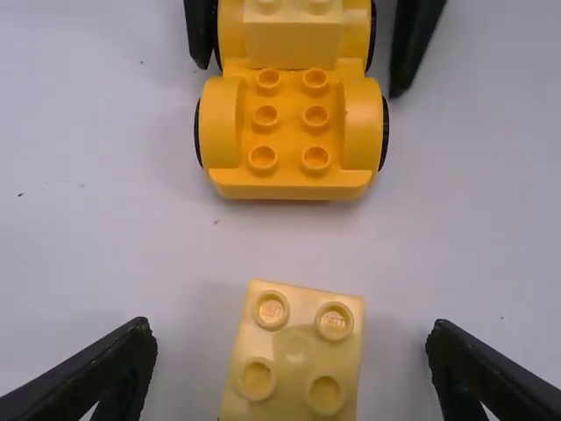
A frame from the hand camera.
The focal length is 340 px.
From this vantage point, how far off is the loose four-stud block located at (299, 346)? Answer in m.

approximately 0.086m

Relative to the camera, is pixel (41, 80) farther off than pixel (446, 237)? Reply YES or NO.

YES

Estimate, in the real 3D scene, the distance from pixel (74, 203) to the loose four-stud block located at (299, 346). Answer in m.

approximately 0.100m

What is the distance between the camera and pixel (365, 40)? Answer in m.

approximately 0.124m

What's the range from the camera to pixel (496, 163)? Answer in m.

approximately 0.131m

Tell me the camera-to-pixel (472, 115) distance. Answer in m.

approximately 0.141m

